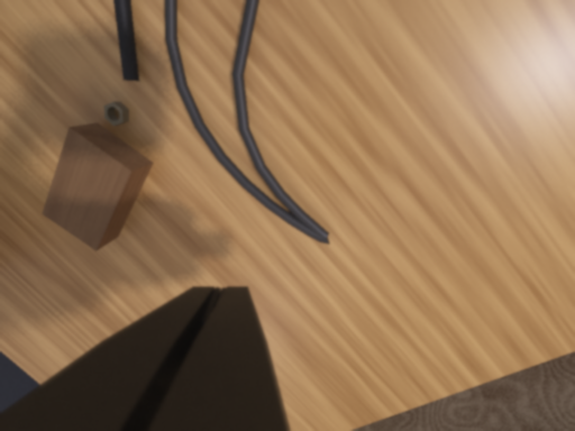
The distance from the camera to the nut comes out to 15 centimetres.
For the fingers to line up with the nut, the hand should shift 7 centimetres to the left.
Compared with the jaws, the block is off to the left.
To bring the tool in line with the surface at (353, 83), nudge it right.
The separation between the fingertips and the surface at (436, 102) measures 11 centimetres.
From the wrist cam's viewpoint, getting the tool on the block means going up.
